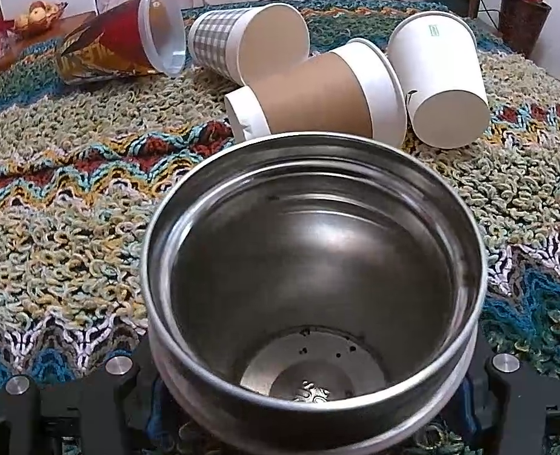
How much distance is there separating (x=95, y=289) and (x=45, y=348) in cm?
4.1

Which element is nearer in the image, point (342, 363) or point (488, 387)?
point (488, 387)

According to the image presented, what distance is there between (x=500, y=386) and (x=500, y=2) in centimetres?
194.8

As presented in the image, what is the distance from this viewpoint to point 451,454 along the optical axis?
0.11 metres

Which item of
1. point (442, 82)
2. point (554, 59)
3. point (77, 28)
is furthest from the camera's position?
point (554, 59)

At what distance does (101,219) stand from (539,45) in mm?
2206

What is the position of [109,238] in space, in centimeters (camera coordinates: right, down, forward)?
(-9.3, 0.7, 18.8)

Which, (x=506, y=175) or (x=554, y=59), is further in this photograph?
(x=554, y=59)

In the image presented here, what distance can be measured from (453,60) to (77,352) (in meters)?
0.27

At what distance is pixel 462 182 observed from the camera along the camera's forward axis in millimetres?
211

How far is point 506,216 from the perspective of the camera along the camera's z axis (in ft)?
0.63

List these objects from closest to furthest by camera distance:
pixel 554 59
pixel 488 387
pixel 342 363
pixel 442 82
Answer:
pixel 488 387 → pixel 342 363 → pixel 442 82 → pixel 554 59

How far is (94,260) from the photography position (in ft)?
0.58

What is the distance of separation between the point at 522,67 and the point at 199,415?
0.45 metres

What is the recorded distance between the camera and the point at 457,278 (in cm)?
7.0

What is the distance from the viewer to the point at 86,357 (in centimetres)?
14.6

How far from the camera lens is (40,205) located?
0.21 m

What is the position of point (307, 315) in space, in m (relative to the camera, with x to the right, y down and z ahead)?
(0.009, 0.030, 0.122)

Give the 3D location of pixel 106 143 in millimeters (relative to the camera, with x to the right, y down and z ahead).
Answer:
(-123, -56, 236)

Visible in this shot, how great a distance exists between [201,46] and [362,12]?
0.29 meters

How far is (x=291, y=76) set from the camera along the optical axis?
183mm

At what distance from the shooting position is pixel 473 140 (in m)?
0.22
